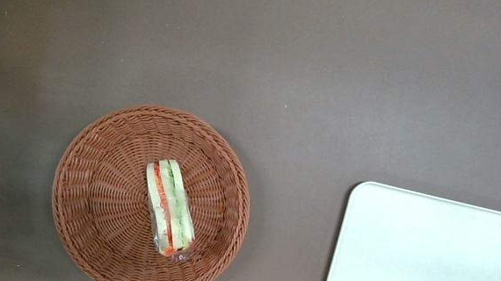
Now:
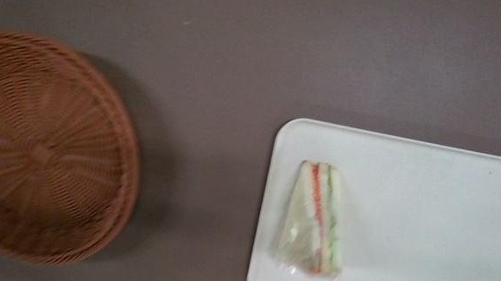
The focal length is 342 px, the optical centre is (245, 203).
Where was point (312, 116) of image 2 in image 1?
[375, 179]
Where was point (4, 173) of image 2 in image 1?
[115, 217]
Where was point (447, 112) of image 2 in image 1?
[470, 180]
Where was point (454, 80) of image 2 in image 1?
[475, 158]
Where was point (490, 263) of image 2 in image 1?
out of view
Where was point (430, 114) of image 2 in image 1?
[458, 181]
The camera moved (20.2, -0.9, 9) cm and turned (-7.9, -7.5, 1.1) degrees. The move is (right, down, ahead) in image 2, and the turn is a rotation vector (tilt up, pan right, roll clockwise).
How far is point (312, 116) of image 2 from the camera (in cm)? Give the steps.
Match in image 1: (375, 179)
Lens distortion: small
With the camera's turn undone = (375, 179) rotated by (7.9, 7.5, -1.1) degrees = (432, 125)
Disparity in x = 432 - 312 = 120 px
Pixels from centre = 432 - 245 = 187 px
Depth = (focal length * move right - pixels from centre * move ahead) / disparity = (342 * 20.2 - 187 * 9) / 120 = (6908.4 - 1683) / 120 = 5225.4 / 120 = 43.5 cm
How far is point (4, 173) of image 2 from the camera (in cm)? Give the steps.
Match in image 1: (115, 217)
Lens distortion: small
With the camera's turn undone = (115, 217) rotated by (7.9, 7.5, -1.1) degrees = (164, 172)
Disparity in x = 164 - 4 = 160 px
Pixels from centre = 164 - 245 = -81 px
Depth = (focal length * move right - pixels from centre * move ahead) / disparity = (342 * 20.2 - (-81) * 9) / 160 = (6908.4 - (-729)) / 160 = 7637.4 / 160 = 47.7 cm
